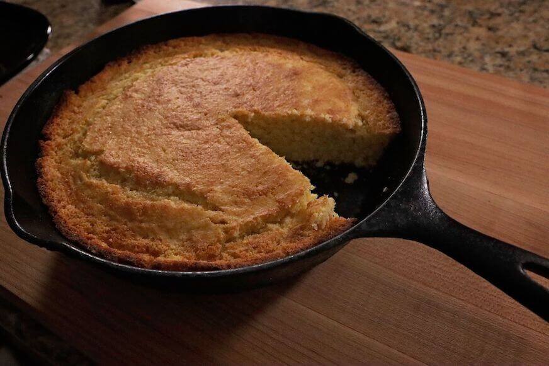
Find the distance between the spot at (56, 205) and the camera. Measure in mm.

363 mm

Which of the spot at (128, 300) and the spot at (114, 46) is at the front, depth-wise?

The spot at (128, 300)

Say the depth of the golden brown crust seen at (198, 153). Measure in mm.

383 mm

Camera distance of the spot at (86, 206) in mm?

365 mm

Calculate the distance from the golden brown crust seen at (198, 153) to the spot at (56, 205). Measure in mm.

89 mm

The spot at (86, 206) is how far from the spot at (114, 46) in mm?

148 mm

